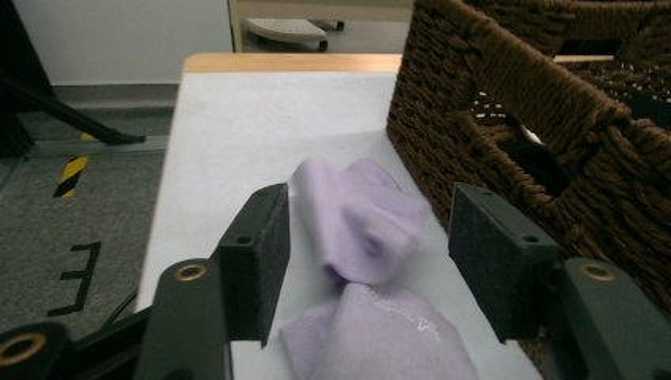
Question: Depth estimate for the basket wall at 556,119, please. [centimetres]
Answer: 14.5

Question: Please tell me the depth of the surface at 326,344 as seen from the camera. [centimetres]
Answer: 16.3

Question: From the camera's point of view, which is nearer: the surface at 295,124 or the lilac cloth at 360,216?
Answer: lilac cloth at 360,216

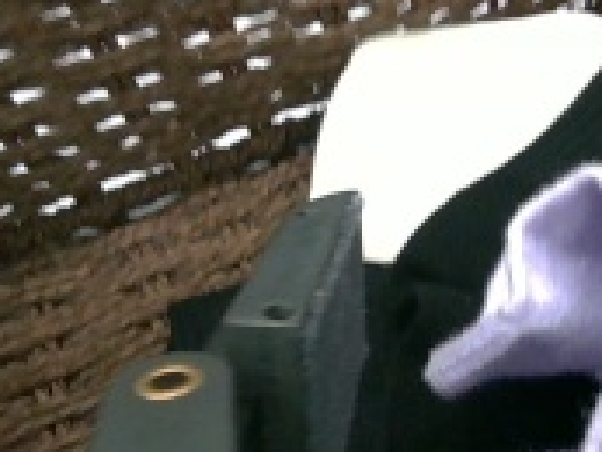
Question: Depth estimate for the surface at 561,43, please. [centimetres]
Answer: 20.4

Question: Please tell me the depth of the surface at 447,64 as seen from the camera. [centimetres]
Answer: 20.5

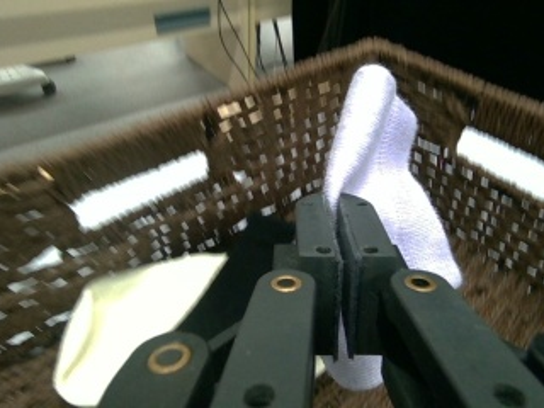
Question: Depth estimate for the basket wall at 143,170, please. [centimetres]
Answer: 19.8

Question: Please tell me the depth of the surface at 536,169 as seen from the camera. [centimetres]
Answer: 21.2

